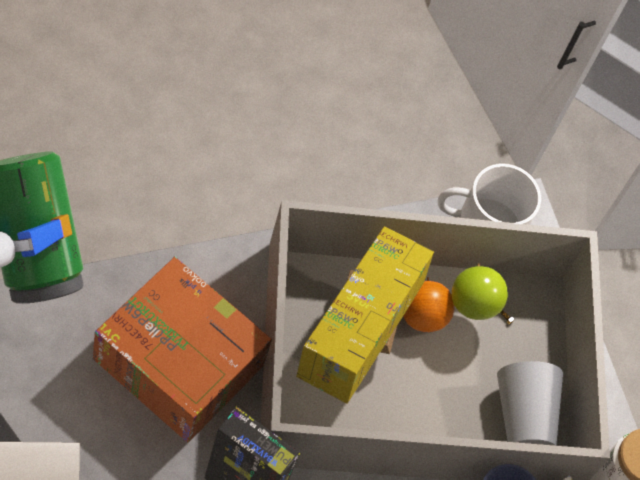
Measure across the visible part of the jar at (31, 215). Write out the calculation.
Physical size: about 15.3 cm
Edges: (19, 156), (48, 299)
Size in pixels = sqrt((48 - 19)^2 + (299 - 156)^2) = 146 px
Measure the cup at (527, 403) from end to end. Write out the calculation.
Physical size: about 10.0 cm
Edges: (524, 442), (531, 361)
Size in pixels = sqrt((531 - 524)^2 + (442 - 361)^2) = 81 px
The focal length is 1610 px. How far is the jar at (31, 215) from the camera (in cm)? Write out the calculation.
Depth = focal length * physical size / size in pixels = 1610 * 15.3 / 146 = 168.7 cm
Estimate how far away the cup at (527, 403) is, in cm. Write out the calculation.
Depth = focal length * physical size / size in pixels = 1610 * 10.0 / 81 = 198.8 cm
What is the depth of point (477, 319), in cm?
200.4
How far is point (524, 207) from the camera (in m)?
2.115
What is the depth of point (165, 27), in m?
3.305
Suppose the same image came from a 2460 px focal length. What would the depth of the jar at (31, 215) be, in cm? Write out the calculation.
Depth = focal length * physical size / size in pixels = 2460 * 15.3 / 146 = 257.8 cm
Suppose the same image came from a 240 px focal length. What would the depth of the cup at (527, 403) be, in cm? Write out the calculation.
Depth = focal length * physical size / size in pixels = 240 * 10.0 / 81 = 29.6 cm
